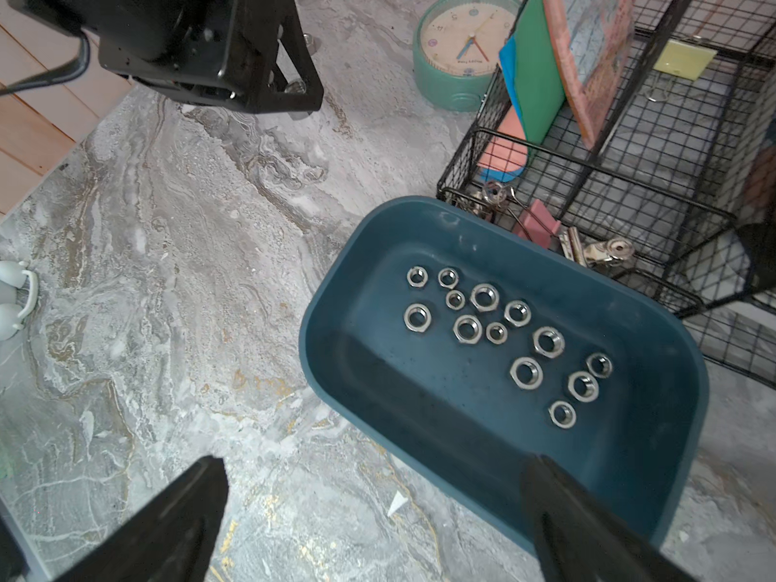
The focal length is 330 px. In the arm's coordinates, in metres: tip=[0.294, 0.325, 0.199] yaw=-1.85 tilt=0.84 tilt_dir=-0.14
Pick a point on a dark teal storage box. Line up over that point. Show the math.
Dark teal storage box: pixel (428, 393)
Spot straight below the gripper: (406, 446)
Gap right in the image ≈ 0.015 m
Gap up in the image ≈ 0.035 m
Image right, in the arm's axes = (cos(yaw), sin(yaw)) = (cos(-1.85), sin(-1.85)) = (-0.276, -0.961)
Image up, in the arm's axes = (-sin(yaw), cos(yaw)) = (0.961, -0.276)
Move = gap right × image right + gap up × image up = 0.015 × (-0.276, -0.961) + 0.035 × (0.961, -0.276) = (0.029, -0.024) m
New position = tip + move = (0.294, 0.325) + (0.029, -0.024) = (0.323, 0.301) m
Length of the move = √(0.029² + (-0.024)²) = 0.038 m
Already lined up (within 0.02 m)? 0.038 ≥ 0.02, so no
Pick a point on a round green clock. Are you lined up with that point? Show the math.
Round green clock: pixel (460, 35)
Spot straight below the gripper: (406, 446)
Gap right in the image ≈ 0.065 m
Gap up in the image ≈ 0.382 m
Image right, in the arm's axes = (cos(yaw), sin(yaw)) = (cos(-1.85), sin(-1.85)) = (-0.276, -0.961)
Image up, in the arm's axes = (-sin(yaw), cos(yaw)) = (0.961, -0.276)
Move = gap right × image right + gap up × image up = 0.065 × (-0.276, -0.961) + 0.382 × (0.961, -0.276) = (0.349, -0.168) m
New position = tip + move = (0.294, 0.325) + (0.349, -0.168) = (0.643, 0.157) m
Length of the move = √(0.349² + (-0.168)²) = 0.387 m
Lined up (within 0.02 m)? 0.387 ≥ 0.02, so no
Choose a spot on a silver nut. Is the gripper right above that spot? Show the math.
Silver nut: pixel (525, 362)
Spot straight below the gripper: (406, 446)
Gap right in the image ≈ 0.094 m
Gap up in the image ≈ 0.057 m
Image right, in the arm's axes = (cos(yaw), sin(yaw)) = (cos(-1.85), sin(-1.85)) = (-0.276, -0.961)
Image up, in the arm's axes = (-sin(yaw), cos(yaw)) = (0.961, -0.276)
Move = gap right × image right + gap up × image up = 0.094 × (-0.276, -0.961) + 0.057 × (0.961, -0.276) = (0.029, -0.106) m
New position = tip + move = (0.294, 0.325) + (0.029, -0.106) = (0.323, 0.219) m
Length of the move = √(0.029² + (-0.106)²) = 0.110 m
Lined up (within 0.02 m)? 0.110 ≥ 0.02, so no
